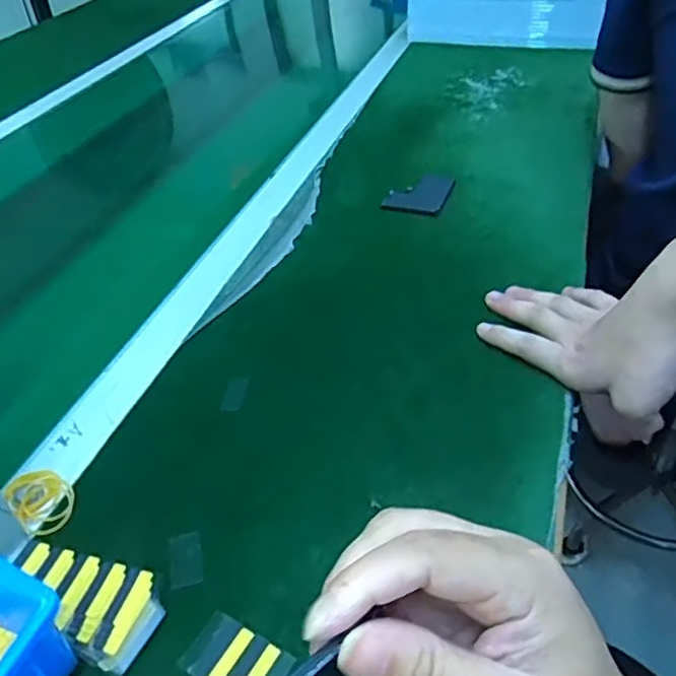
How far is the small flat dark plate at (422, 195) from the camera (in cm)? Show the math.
Opposite edges: (381, 207), (454, 180)
Physical size ≈ 8.1 cm
Size in the image = sqrt((454 - 381)^2 + (207 - 180)^2) = 78 px
Focal length ≈ 650 px
Depth = focal length * physical size / size in the image = 650 * 8.1 / 78 = 67.5 cm
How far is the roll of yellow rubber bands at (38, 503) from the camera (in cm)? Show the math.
Opposite edges: (16, 476), (60, 529)
Physical size ≈ 4.3 cm
Size in the image = sqrt((60 - 16)^2 + (529 - 476)^2) = 69 px
Depth = focal length * physical size / size in the image = 650 * 4.3 / 69 = 40.5 cm
